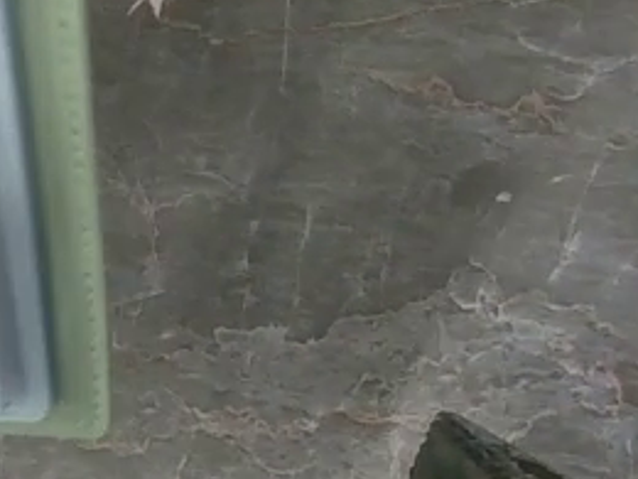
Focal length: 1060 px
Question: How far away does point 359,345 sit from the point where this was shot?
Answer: 256 mm.

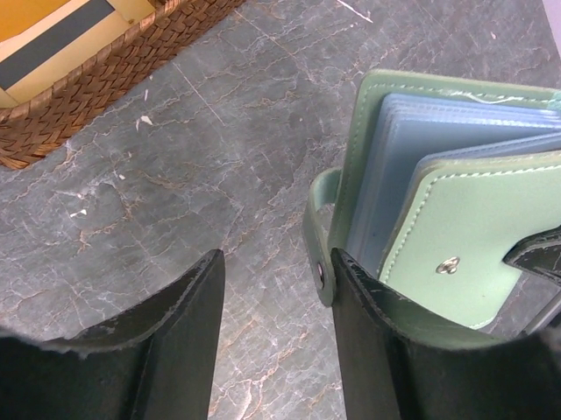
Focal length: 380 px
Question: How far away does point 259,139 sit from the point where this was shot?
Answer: 291 mm.

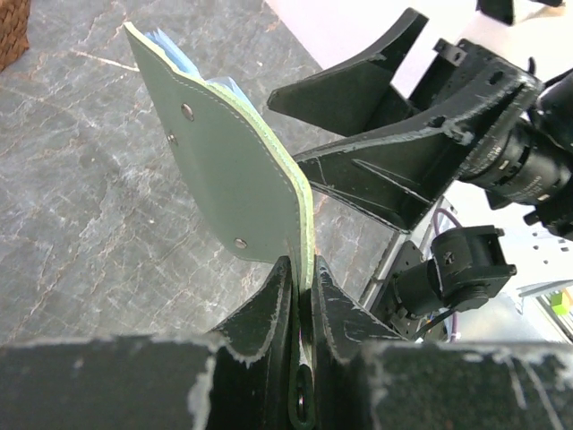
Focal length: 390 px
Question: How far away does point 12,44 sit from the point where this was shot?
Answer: 336 mm.

